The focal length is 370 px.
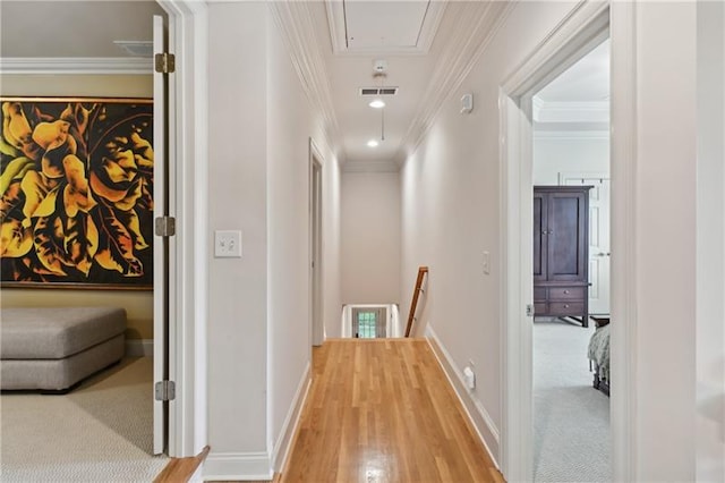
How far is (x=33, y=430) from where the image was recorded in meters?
1.99

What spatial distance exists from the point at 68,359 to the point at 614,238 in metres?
3.14

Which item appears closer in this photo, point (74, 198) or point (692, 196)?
point (692, 196)

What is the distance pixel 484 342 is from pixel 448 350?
112 centimetres

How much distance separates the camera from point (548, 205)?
536 centimetres

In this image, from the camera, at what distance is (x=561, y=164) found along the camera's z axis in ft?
18.6

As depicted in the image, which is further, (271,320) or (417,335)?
(417,335)

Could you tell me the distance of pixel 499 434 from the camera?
201 cm

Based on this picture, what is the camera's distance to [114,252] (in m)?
3.16

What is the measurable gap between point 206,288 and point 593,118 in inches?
203

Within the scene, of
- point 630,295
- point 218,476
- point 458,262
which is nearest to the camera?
point 630,295

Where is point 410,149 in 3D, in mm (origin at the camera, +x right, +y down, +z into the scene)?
(733, -1405, 5645)

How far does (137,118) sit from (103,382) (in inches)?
83.7

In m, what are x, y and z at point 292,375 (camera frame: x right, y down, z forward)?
(-0.47, 0.90, 2.50)

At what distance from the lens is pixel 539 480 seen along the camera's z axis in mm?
1979

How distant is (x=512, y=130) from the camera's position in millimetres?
1905

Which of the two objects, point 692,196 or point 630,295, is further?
point 630,295

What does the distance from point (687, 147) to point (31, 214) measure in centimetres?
417

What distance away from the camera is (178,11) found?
1.72 metres

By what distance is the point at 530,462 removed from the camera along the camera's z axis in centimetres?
189

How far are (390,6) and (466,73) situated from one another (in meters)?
0.71

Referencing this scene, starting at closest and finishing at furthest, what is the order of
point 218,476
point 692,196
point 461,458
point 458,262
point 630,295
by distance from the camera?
point 692,196, point 630,295, point 218,476, point 461,458, point 458,262

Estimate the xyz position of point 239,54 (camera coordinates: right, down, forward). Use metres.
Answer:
(-0.61, -0.92, 1.83)
